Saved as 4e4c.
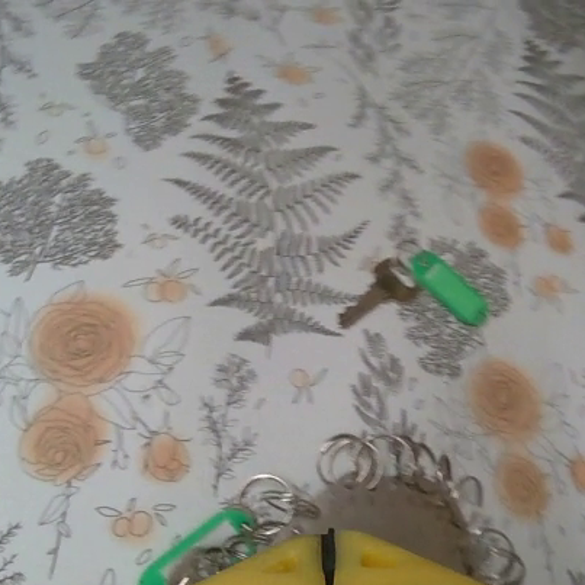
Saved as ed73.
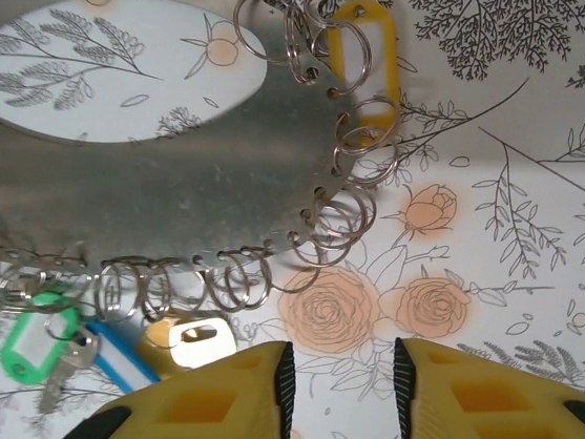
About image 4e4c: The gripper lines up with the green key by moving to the right.
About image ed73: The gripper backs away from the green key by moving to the right.
